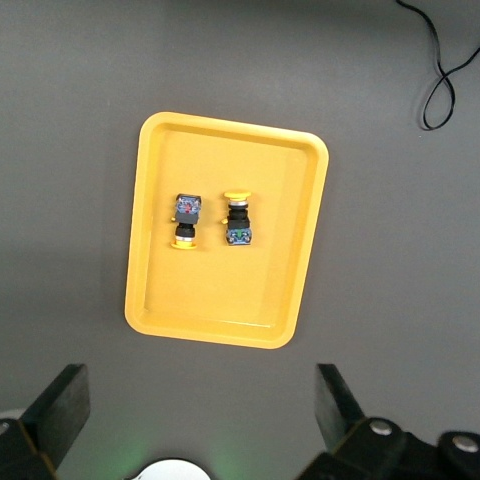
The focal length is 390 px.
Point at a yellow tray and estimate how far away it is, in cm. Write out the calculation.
Pixel: (220, 292)
Opposite edges: (206, 340), (237, 123)
Span in pixels = √((237 - 206)² + (340 - 123)²) = 219 px
Real span ≈ 33.3 cm
Depth = focal length × real span / span in pixels = 390 × 33.3 / 219 = 59.3 cm
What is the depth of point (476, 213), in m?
0.594
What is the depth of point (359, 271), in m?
0.614
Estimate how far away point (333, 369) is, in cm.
14.2
